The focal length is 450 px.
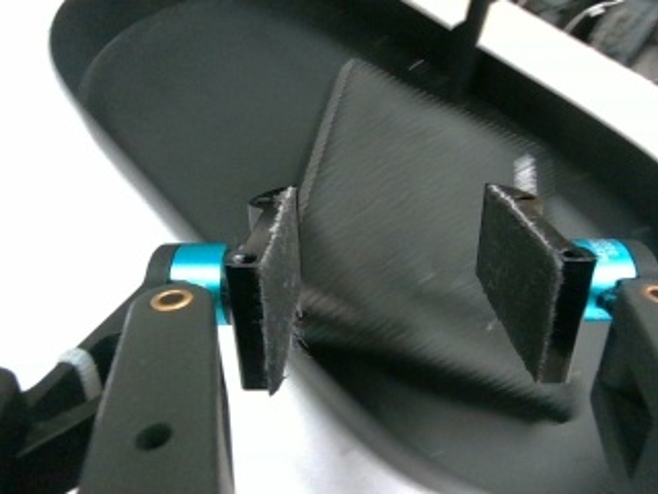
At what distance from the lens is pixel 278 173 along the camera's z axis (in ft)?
0.60

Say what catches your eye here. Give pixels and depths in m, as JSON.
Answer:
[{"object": "tray", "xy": [157, 93], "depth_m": 0.205}, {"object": "flat black plate", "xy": [393, 163], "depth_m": 0.184}]

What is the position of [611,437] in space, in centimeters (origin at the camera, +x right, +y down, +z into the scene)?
(4.7, 3.2, 7.1)

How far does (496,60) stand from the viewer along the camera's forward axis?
190mm

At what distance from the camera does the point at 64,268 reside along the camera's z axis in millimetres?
155

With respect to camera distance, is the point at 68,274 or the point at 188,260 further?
the point at 68,274

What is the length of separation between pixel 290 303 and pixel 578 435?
0.323ft

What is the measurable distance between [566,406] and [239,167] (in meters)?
0.14

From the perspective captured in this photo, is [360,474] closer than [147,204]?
Yes

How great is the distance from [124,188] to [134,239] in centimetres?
2.5

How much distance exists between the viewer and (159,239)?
0.537 ft

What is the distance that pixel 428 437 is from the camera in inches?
5.06

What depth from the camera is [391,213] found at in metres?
0.17

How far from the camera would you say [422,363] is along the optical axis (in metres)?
0.14

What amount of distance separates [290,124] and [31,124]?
10.6cm

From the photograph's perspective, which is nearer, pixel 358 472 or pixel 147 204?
pixel 358 472

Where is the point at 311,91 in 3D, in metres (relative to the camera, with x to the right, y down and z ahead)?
(-0.008, -0.073, 0.212)

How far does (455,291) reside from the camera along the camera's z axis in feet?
0.51
